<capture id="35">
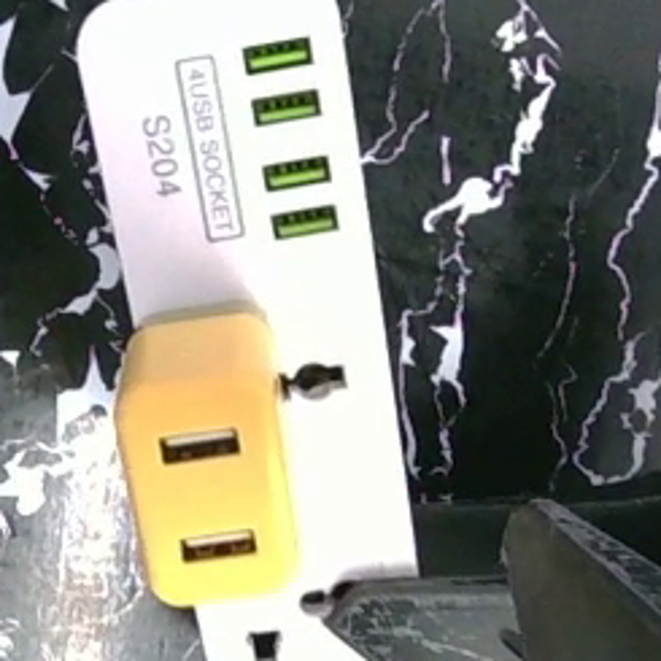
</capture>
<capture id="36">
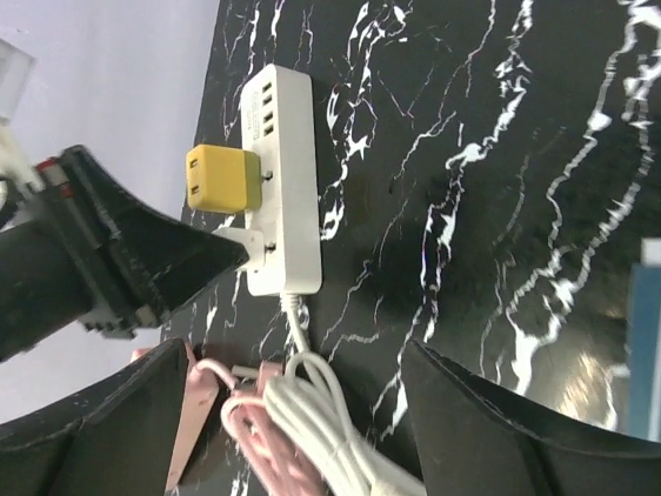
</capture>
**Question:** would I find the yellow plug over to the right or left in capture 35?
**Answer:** Left

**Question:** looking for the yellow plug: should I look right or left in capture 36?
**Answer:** Left

